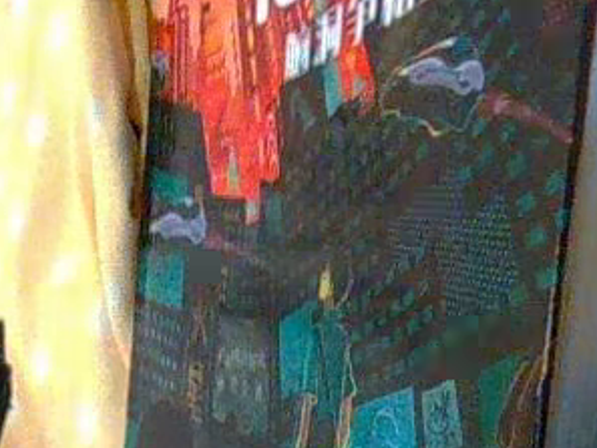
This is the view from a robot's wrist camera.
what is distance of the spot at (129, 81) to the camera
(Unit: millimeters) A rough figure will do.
About 206 mm.
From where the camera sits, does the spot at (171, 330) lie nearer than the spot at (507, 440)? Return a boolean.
False
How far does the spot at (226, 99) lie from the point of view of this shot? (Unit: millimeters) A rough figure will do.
About 154 mm.
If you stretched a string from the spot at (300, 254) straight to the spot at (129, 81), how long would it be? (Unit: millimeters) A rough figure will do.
About 99 mm.
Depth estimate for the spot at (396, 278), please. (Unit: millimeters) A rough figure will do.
About 101 mm.
